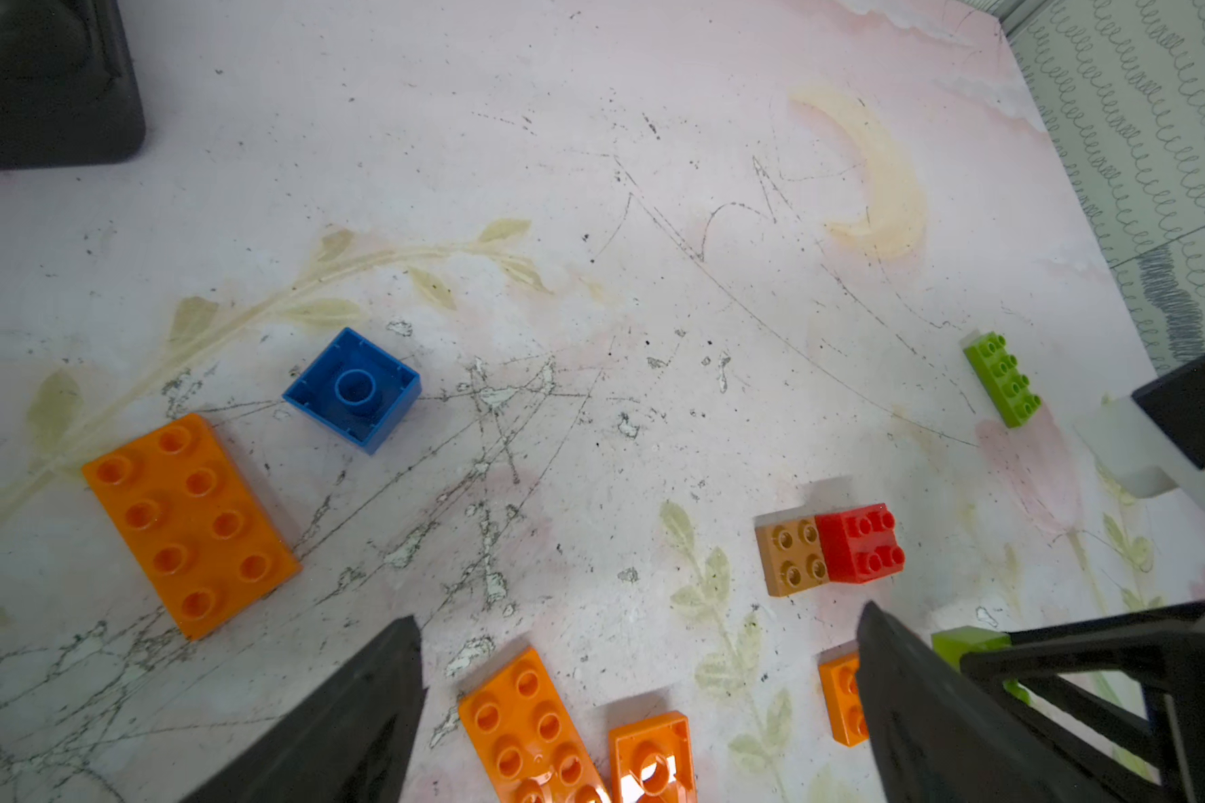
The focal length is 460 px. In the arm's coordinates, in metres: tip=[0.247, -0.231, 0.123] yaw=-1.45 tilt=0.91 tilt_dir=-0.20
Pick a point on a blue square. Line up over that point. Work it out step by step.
Blue square: at (354, 391)
Going straight down, the gripper lands at: (543, 611)
Gap right in the picture ≈ -0.082 m
Gap up in the picture ≈ 0.075 m
Picture right, in the arm's axes = (cos(yaw), sin(yaw)) = (cos(-1.45), sin(-1.45)) = (0.121, -0.993)
Picture up, in the arm's axes = (-sin(yaw), cos(yaw)) = (0.993, 0.121)
Move = gap right · picture right + gap up · picture up = -0.082 · (0.121, -0.993) + 0.075 · (0.993, 0.121) = (0.065, 0.091) m
Goal = tip + move = (0.247, -0.231) + (0.065, 0.091) = (0.312, -0.140) m
Distance to move = √(0.065² + 0.091²) = 0.112 m
Lined up to begin with (within 0.02 m)? 0.112 ≥ 0.02, so no
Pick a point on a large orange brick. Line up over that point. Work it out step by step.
Large orange brick: at (187, 525)
Going straight down, the gripper lands at: (543, 611)
Gap right in the picture ≈ -0.120 m
Gap up in the picture ≈ 0.027 m
Picture right, in the arm's axes = (cos(yaw), sin(yaw)) = (cos(-1.45), sin(-1.45)) = (0.121, -0.993)
Picture up, in the arm's axes = (-sin(yaw), cos(yaw)) = (0.993, 0.121)
Move = gap right · picture right + gap up · picture up = -0.120 · (0.121, -0.993) + 0.027 · (0.993, 0.121) = (0.012, 0.122) m
Goal = tip + move = (0.247, -0.231) + (0.012, 0.122) = (0.259, -0.109) m
Distance to move = √(0.012² + 0.122²) = 0.123 m
Lined up to begin with (within 0.02 m)? 0.123 ≥ 0.02, so no
